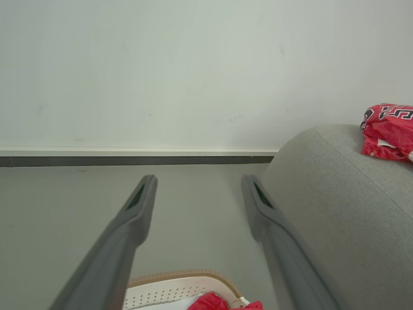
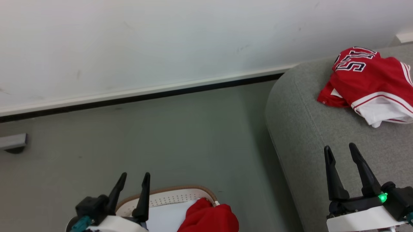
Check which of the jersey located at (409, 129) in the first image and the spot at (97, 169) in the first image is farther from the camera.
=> spot at (97, 169) in the first image
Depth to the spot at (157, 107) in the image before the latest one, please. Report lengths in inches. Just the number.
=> 24.1
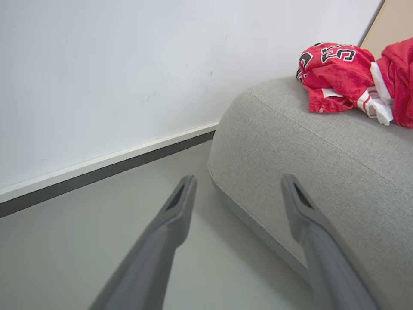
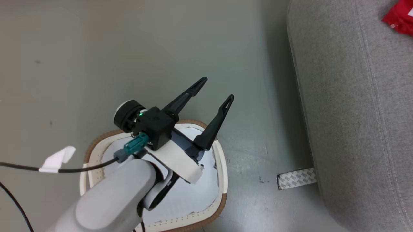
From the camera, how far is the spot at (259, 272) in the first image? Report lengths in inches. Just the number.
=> 21.3
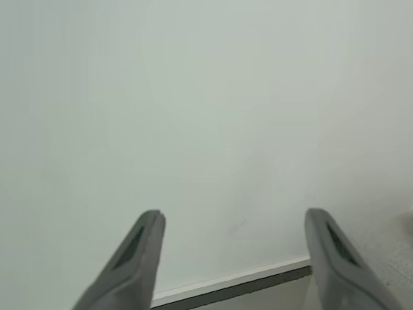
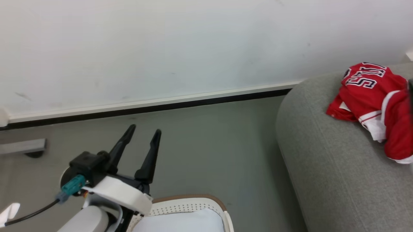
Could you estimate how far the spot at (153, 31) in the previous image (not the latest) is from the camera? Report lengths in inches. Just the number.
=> 21.3
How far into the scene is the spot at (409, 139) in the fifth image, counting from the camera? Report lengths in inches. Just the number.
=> 34.6
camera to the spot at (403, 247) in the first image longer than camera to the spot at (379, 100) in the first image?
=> no
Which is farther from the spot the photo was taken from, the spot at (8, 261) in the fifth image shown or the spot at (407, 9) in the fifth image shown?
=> spot at (407, 9) in the fifth image shown
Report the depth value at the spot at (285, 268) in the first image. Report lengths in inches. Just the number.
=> 2.5
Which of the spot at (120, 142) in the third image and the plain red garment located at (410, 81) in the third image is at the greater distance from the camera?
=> spot at (120, 142) in the third image
